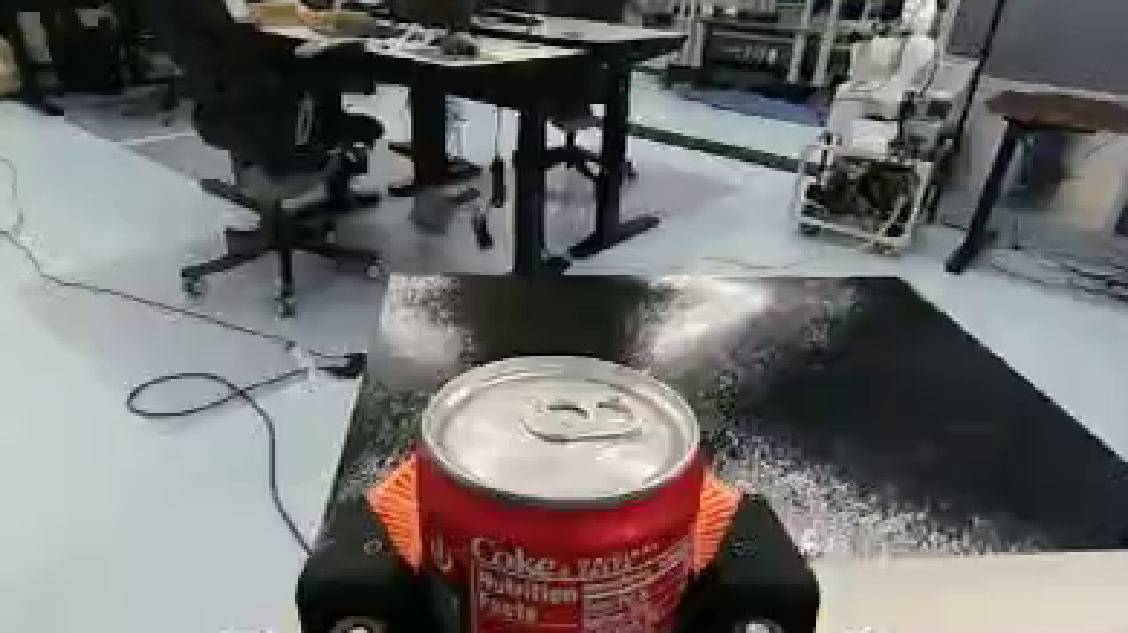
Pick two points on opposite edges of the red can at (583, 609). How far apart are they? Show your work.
True size ≈ 4.6 cm
Edge pixels: (438, 609), (675, 609)
Size in pixels = 675 - 438 = 237 px
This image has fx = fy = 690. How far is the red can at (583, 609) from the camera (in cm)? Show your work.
Depth = focal length × true size / size in pixels = 690 × 4.6 / 237 = 13.4 cm
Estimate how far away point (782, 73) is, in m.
5.956
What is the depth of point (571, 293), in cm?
58.4
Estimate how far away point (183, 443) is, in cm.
159.6
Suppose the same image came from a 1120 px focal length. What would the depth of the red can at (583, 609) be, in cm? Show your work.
Depth = focal length × true size / size in pixels = 1120 × 4.6 / 237 = 21.7 cm
